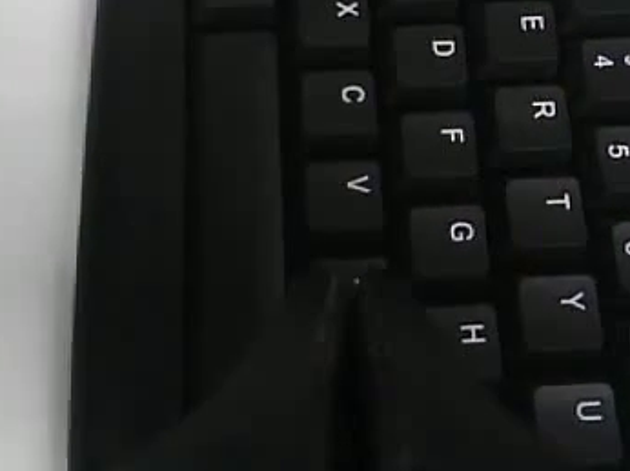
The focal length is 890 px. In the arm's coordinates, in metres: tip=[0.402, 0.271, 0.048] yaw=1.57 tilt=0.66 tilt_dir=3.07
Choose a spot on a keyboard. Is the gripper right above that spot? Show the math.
Keyboard: pixel (437, 17)
Where the gripper would land: (328, 389)
Offset right in the image ≈ 0.022 m
Offset up in the image ≈ 0.075 m
Image right, in the arm's axes = (cos(yaw), sin(yaw)) = (cos(1.57), sin(1.57)) = (0.001, 1.000)
Image up, in the arm's axes = (-sin(yaw), cos(yaw)) = (-1.000, 0.001)
Move = offset right × image right + offset up × image up = 0.022 × (0.001, 1.000) + 0.075 × (-1.000, 0.001) = (-0.075, 0.022) m
Target = tip + move = (0.402, 0.271) + (-0.075, 0.022) = (0.327, 0.293) m
Distance to move = √((-0.075)² + 0.022²) = 0.078 m
Lined up (within 0.02 m)? 0.078 ≥ 0.02, so no
